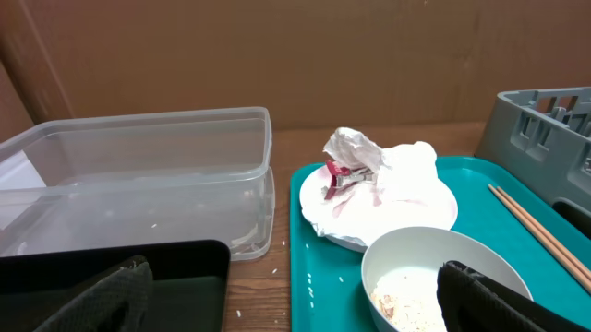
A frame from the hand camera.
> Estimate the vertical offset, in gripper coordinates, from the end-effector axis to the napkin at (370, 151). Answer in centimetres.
6.6cm down.
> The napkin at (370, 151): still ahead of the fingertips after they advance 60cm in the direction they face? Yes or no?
no
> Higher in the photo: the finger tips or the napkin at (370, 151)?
The napkin at (370, 151).
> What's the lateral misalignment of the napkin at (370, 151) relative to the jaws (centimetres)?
8.7cm right.
